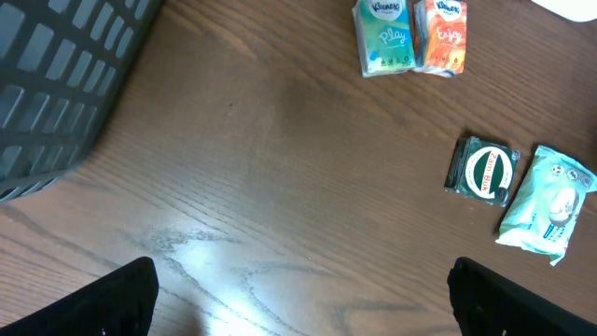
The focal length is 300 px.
To pan the camera from the green Kleenex pack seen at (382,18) toward the dark green packet seen at (483,160), which way should it not turn, right or left? Return JSON.
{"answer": "left"}
A curtain drawn across the picture starting from the right side would cover which first, the green Kleenex pack or the dark green packet seen at (483,160)? Return JSON.
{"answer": "the dark green packet"}
To centre the printed packet seen at (440,14) in the frame, would a left or right pan of the camera help? Return JSON.
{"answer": "right"}
If a horizontal line sweeps down the photo from its top edge, which would it touch first, the green Kleenex pack or the dark green packet seen at (483,160)? Return JSON.
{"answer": "the green Kleenex pack"}
Want the printed packet seen at (440,14) closer to the image centre? Push it from which side, right or left? Return JSON.
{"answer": "right"}
